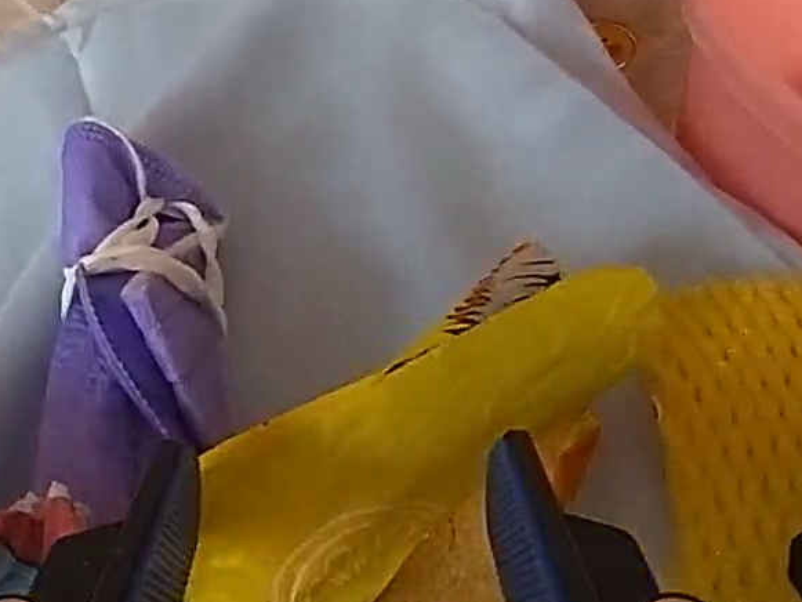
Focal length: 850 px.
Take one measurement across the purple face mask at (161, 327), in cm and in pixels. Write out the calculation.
Actual span ≈ 3.4 cm
Opposite edges: (58, 318), (226, 333)
Span in the image = sqrt((226 - 58)^2 + (333 - 318)^2) = 169 px
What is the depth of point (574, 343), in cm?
13.9
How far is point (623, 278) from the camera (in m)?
0.143
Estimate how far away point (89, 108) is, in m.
0.232
